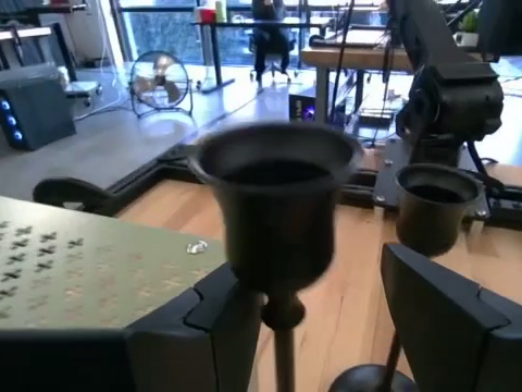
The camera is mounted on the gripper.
**Question:** what is distance of the black candle stick holder near column 275, row 196 to the camera
**Answer:** 6.1 cm

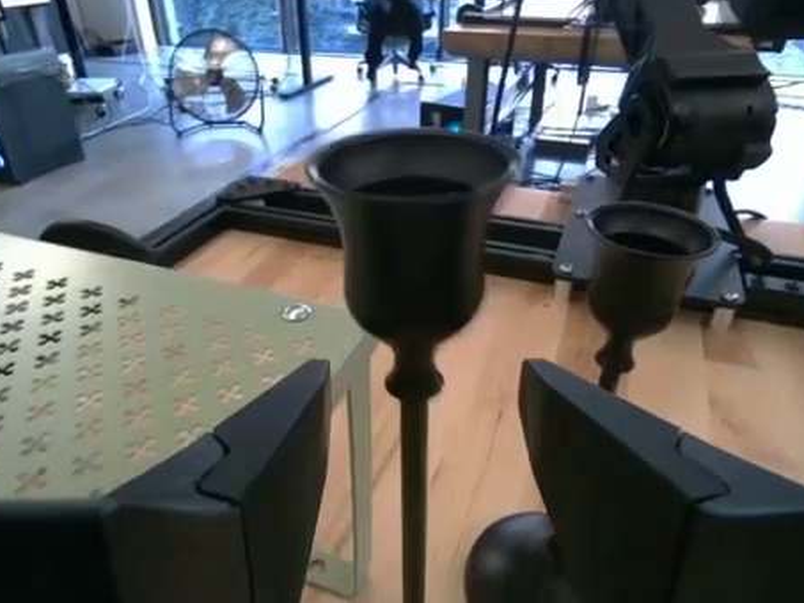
**Question:** what is distance of the green stand near column 16, row 348 to the camera
**Answer:** 16.4 cm

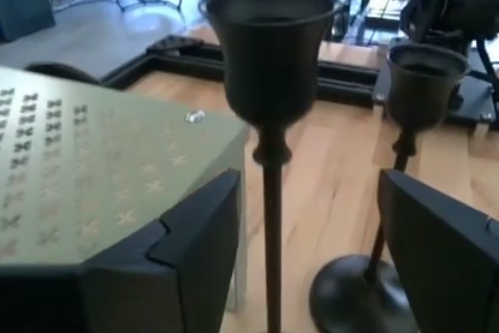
**Question:** what is distance of the black candle stick holder near column 268, row 59 to the camera
**Answer:** 8.8 cm

